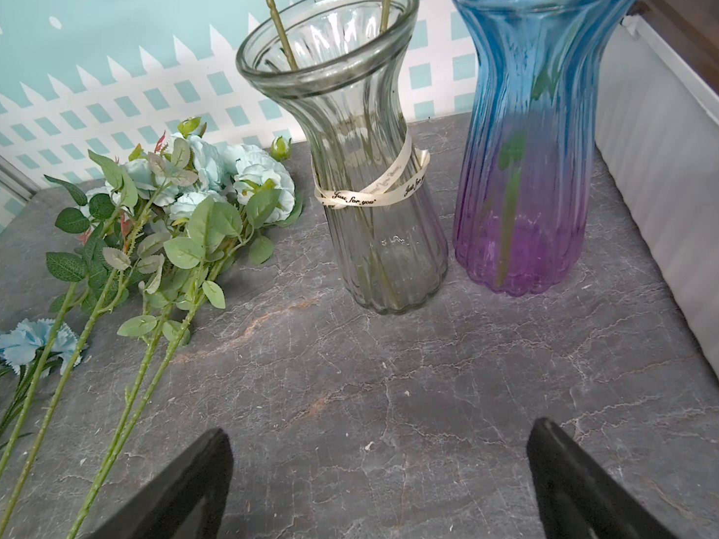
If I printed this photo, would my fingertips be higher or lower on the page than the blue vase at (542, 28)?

Lower.

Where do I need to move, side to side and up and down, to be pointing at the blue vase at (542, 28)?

Right by 7.3 centimetres; up by 11.1 centimetres.

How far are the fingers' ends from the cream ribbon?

Approx. 15.1 centimetres.

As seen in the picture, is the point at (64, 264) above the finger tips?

Yes.

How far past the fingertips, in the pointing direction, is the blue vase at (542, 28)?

Approx. 11.1 centimetres.

